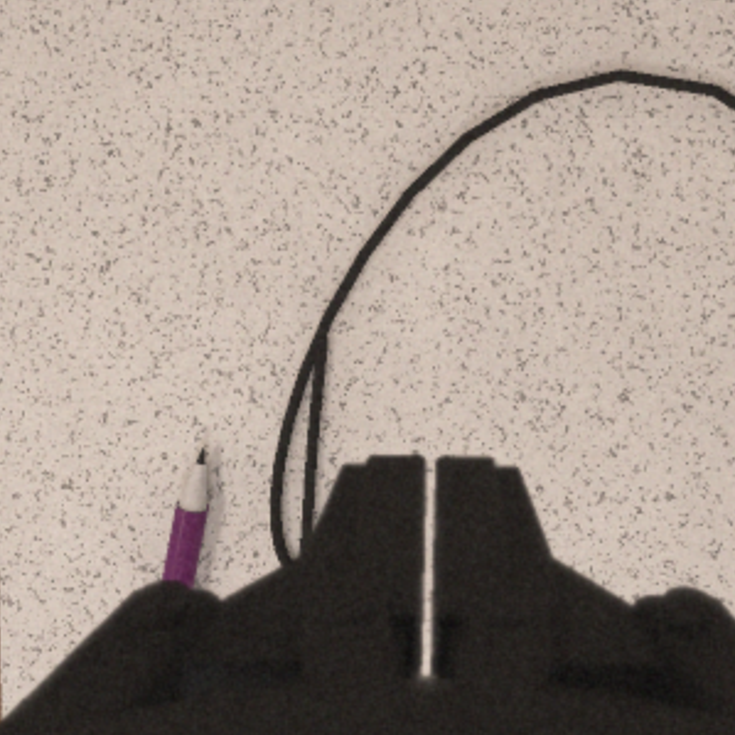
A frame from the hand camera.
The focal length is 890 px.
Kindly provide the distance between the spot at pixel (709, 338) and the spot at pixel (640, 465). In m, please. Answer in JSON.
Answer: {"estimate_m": 0.046}
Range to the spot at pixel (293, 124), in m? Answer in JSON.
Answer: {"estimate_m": 0.281}
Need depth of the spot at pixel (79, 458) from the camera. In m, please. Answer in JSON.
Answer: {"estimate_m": 0.315}
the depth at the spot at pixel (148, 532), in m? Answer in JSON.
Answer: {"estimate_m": 0.315}
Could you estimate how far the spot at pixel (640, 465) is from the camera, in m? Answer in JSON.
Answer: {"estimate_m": 0.283}
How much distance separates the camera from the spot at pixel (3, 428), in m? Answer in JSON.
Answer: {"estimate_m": 0.317}
